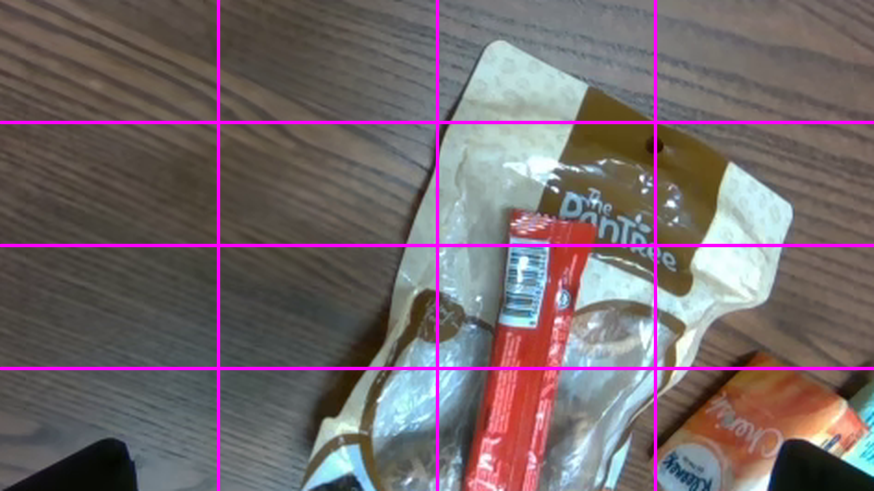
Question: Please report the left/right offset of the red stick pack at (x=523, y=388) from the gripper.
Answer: Best guess: 3.2 cm right.

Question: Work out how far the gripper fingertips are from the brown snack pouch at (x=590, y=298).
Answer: approx 15.1 cm

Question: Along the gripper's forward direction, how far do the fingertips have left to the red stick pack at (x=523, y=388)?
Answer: 11.3 cm.

